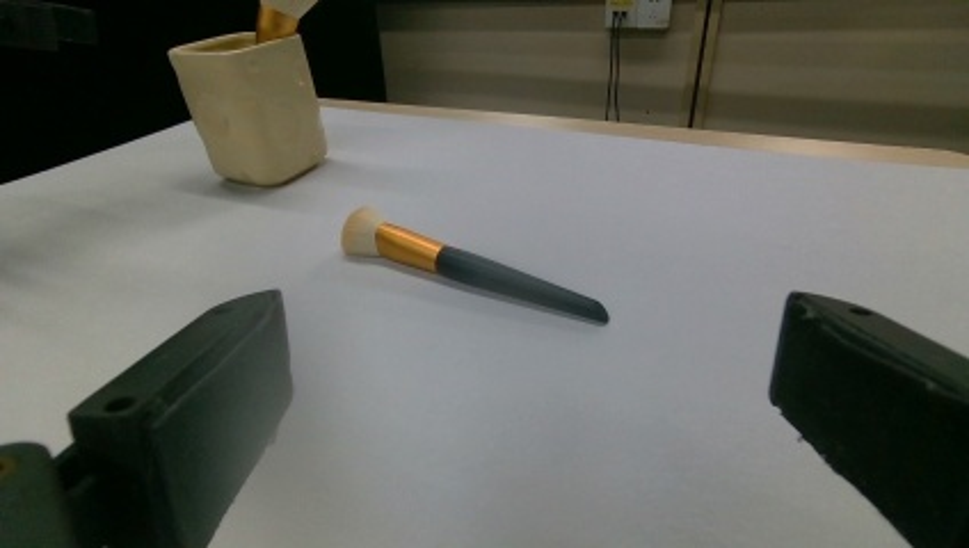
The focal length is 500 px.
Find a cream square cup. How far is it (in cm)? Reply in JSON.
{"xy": [243, 78], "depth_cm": 36.3}
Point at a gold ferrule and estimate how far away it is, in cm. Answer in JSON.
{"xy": [407, 247], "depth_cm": 29.1}
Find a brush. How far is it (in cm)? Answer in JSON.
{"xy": [375, 238], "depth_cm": 30.1}
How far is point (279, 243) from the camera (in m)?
0.337
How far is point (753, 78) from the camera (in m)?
1.324
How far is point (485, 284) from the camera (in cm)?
27.0
